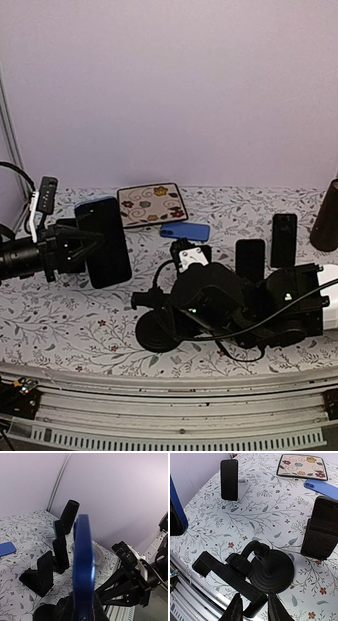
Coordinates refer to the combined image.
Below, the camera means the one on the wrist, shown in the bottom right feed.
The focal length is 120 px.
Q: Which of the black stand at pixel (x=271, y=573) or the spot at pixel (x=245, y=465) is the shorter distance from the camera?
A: black stand at pixel (x=271, y=573)
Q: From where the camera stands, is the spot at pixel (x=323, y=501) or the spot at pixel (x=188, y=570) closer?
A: spot at pixel (x=323, y=501)
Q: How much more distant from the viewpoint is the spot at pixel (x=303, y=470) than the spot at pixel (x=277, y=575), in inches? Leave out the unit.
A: 6.2
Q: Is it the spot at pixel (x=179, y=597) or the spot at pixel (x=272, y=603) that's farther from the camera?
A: spot at pixel (x=179, y=597)
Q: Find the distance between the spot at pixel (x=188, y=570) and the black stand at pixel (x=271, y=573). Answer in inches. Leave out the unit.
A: 10.3
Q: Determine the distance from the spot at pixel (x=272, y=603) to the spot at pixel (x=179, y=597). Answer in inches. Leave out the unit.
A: 14.4
